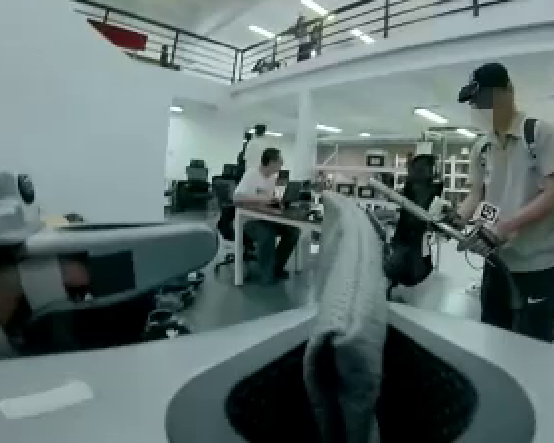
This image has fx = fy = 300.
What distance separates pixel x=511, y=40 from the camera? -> 1.83 m
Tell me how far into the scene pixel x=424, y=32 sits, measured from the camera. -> 2.48 m
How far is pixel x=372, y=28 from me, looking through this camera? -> 3.50 m
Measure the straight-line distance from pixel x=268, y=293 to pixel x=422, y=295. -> 1.30 m
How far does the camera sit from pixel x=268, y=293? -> 2.58 m
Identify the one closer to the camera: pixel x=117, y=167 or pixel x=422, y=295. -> pixel x=422, y=295
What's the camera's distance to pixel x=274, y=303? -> 2.39 m
